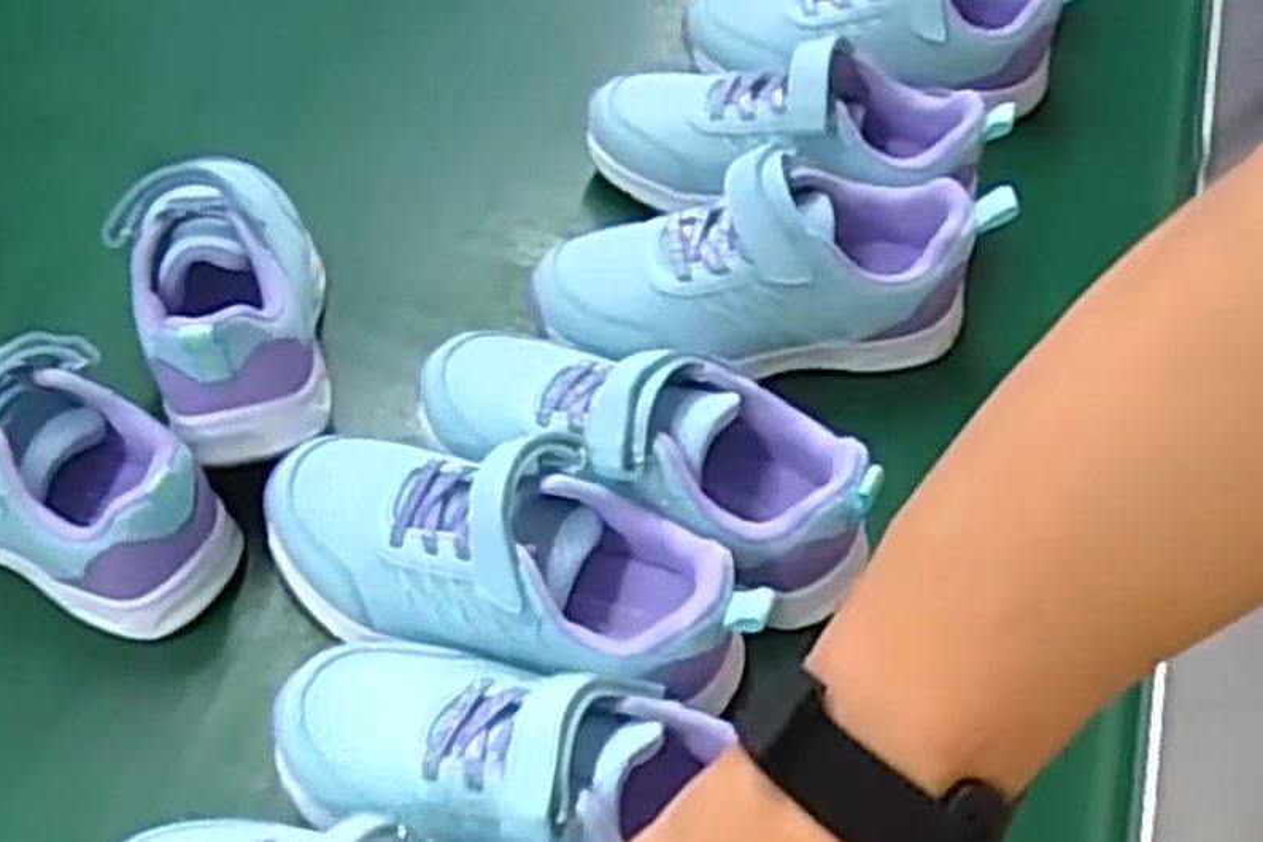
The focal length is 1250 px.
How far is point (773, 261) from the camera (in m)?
0.508
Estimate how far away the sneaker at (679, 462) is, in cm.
48.4
